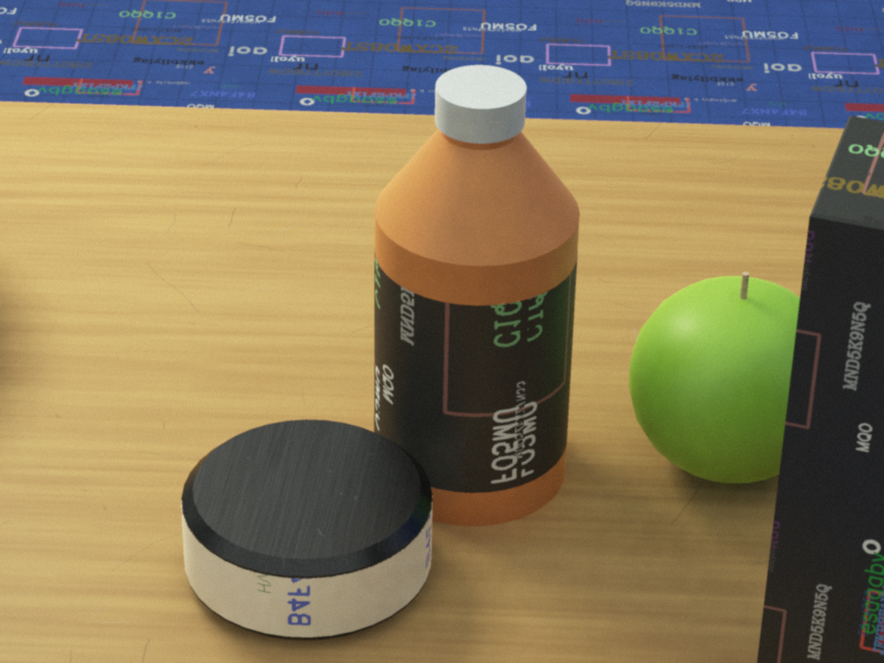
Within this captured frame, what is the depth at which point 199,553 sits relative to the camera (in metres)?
0.821

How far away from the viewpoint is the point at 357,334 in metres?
0.975

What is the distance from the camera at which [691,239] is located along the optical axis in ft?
3.404

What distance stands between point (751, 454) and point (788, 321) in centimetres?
4.8

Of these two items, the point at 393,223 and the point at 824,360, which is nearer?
the point at 824,360

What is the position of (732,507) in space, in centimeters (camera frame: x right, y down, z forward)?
(10.4, 6.3, 88.8)

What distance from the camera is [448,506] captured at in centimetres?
87.2

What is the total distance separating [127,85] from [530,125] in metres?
2.016

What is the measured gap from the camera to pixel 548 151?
1.097 metres

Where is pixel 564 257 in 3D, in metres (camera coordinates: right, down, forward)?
(0.041, -0.025, 0.832)

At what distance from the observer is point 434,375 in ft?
2.765

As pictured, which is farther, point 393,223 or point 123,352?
point 123,352

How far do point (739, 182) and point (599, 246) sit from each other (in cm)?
8.4

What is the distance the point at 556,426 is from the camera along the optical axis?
2.860ft

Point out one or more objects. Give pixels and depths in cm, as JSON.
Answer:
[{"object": "can", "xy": [307, 529], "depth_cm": 81.7}]

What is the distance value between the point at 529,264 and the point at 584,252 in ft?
0.693

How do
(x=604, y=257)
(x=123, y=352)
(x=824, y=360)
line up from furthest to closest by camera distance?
(x=604, y=257)
(x=123, y=352)
(x=824, y=360)

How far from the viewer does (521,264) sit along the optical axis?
81.8cm
